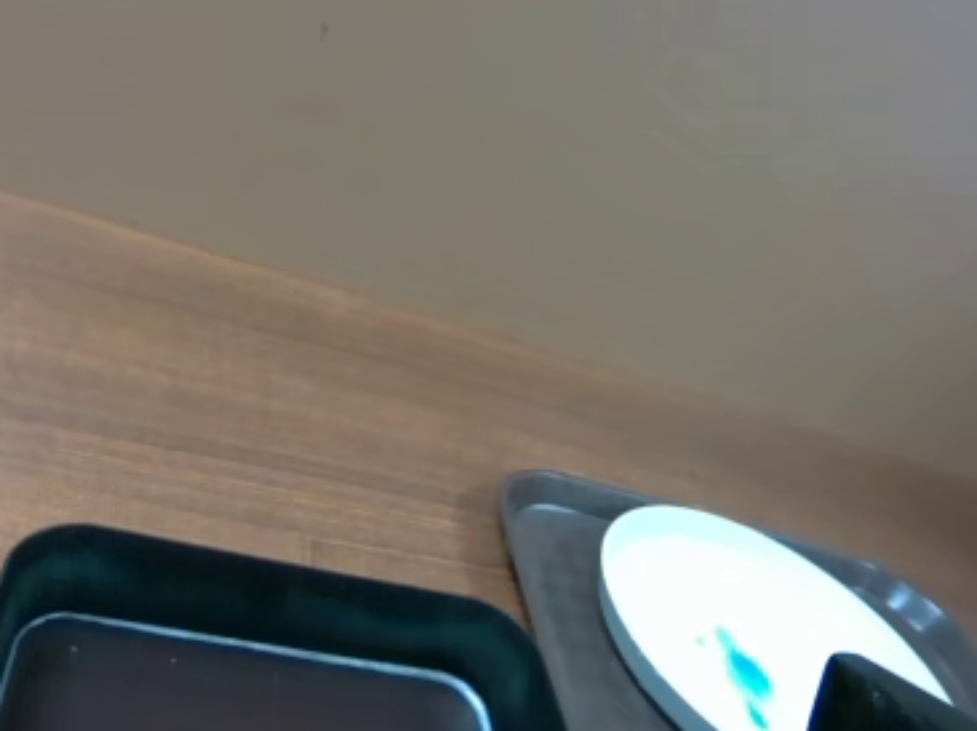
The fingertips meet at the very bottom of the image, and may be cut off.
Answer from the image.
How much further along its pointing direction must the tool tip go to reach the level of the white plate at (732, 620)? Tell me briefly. 27.5 centimetres or so.
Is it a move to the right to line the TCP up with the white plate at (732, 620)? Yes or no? yes
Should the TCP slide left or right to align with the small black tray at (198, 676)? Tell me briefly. Left, as far as I can tell.
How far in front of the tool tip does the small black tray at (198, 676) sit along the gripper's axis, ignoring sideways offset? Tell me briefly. Still 15.4 centimetres.
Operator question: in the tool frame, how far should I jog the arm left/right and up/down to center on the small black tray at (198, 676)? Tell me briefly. You'd move 6.2 centimetres left and 14.5 centimetres down.
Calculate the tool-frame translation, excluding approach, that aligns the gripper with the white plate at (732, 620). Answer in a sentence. It's 17.9 centimetres right and 22.4 centimetres down in the gripper's frame.
